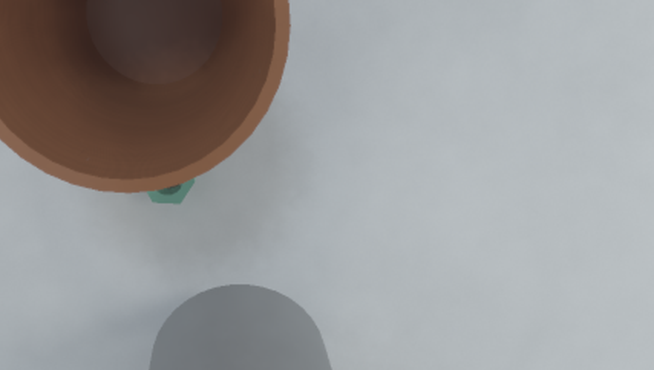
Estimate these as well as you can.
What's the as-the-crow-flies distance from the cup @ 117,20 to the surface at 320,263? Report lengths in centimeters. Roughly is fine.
11 centimeters
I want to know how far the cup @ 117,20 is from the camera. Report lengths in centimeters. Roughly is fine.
22 centimeters
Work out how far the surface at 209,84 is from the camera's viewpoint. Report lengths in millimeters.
203 millimeters
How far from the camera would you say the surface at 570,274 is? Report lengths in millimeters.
273 millimeters
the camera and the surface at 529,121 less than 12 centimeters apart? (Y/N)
N
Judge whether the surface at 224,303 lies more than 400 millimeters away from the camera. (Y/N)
N
